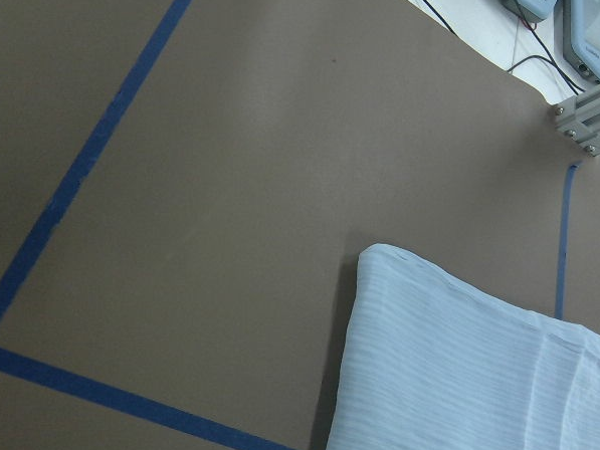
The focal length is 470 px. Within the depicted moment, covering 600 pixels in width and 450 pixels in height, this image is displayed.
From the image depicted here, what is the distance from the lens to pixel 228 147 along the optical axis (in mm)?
314

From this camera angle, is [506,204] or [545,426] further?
[506,204]

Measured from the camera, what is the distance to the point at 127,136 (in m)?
0.28

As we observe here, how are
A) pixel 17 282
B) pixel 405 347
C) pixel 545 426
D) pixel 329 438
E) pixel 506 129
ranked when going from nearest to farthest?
pixel 17 282 < pixel 329 438 < pixel 405 347 < pixel 545 426 < pixel 506 129

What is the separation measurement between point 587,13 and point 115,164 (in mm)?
826

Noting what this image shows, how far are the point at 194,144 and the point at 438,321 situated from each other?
0.721 feet

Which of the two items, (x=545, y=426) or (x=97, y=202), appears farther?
(x=545, y=426)

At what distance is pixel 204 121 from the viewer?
311 millimetres

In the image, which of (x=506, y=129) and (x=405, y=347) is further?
(x=506, y=129)

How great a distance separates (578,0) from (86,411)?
90.2cm

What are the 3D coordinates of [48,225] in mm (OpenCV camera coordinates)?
(-135, 0, 251)

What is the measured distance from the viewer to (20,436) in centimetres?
22.0

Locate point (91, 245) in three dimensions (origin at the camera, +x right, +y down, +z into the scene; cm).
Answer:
(-11.5, 1.1, 25.8)

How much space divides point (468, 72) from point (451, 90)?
38 mm

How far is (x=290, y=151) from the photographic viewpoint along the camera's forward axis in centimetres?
33.6

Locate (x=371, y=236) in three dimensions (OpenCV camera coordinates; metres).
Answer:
(0.053, 0.009, 0.349)

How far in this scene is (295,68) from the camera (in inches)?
14.13

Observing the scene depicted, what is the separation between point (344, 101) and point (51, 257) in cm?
23.8

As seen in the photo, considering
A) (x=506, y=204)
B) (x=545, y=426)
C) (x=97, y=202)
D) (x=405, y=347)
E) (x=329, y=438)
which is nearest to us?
(x=97, y=202)

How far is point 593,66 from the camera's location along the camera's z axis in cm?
72.9

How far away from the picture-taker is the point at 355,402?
30.2 centimetres

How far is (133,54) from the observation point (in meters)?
0.30

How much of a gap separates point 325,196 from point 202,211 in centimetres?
9.2
